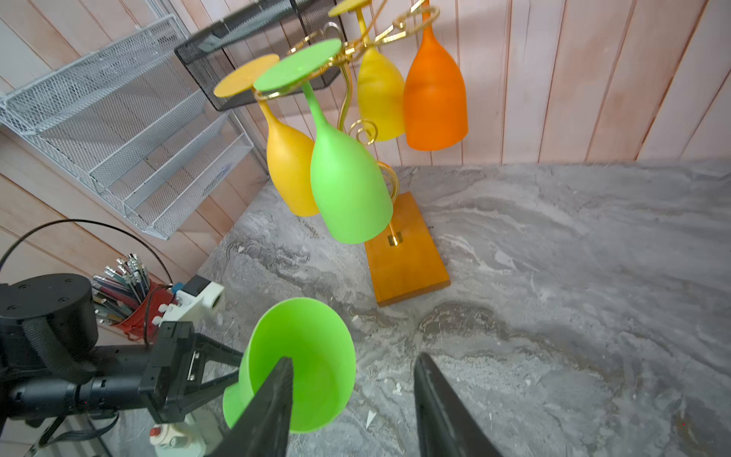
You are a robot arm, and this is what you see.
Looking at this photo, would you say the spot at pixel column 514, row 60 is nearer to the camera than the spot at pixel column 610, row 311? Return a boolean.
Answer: False
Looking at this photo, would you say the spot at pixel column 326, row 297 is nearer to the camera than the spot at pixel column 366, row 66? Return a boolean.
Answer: False
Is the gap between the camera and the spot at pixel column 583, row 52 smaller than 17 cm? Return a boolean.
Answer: False
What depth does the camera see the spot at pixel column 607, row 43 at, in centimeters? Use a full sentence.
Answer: The spot at pixel column 607, row 43 sits 36.8 cm from the camera.
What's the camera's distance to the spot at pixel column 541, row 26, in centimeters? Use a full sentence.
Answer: The camera sees the spot at pixel column 541, row 26 at a depth of 38.7 cm.
